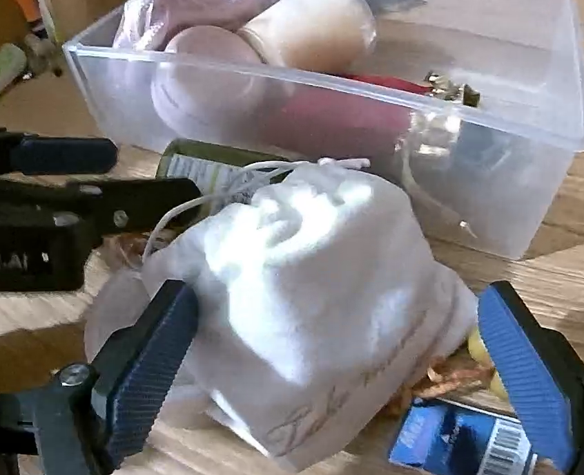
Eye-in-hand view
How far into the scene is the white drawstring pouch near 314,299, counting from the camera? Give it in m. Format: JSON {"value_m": 0.112}
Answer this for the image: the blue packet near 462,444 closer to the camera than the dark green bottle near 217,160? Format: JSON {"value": true}
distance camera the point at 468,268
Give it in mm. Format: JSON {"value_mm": 171}
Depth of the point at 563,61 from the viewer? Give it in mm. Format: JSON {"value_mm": 165}
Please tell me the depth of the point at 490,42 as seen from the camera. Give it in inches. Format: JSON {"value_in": 9.4}
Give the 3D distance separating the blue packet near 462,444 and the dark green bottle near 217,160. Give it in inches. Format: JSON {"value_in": 5.4}
